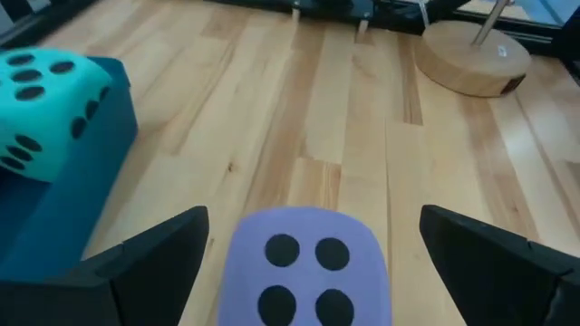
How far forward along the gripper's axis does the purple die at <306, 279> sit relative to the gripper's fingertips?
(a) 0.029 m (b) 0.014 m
b
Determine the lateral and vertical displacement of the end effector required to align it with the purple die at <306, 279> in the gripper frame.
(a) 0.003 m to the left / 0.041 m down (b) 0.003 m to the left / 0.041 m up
a
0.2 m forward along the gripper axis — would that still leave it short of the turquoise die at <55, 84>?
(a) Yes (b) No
b
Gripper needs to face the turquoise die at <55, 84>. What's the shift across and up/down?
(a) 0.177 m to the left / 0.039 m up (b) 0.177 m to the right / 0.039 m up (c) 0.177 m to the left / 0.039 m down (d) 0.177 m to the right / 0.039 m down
a
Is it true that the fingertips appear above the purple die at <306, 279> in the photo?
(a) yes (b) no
a
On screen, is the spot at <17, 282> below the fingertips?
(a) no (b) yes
b
